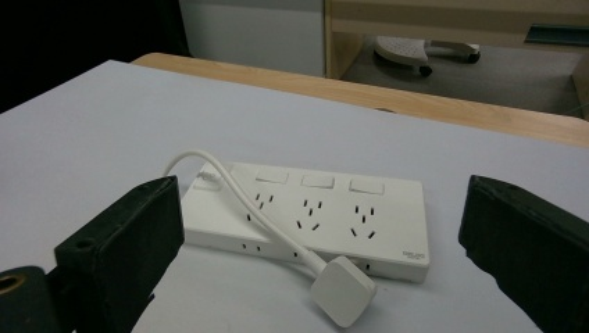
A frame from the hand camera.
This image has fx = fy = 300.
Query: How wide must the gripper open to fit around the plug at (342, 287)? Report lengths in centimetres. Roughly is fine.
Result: 4cm
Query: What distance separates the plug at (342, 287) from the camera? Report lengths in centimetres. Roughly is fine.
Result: 20cm
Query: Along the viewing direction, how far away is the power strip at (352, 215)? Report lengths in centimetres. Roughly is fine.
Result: 25cm
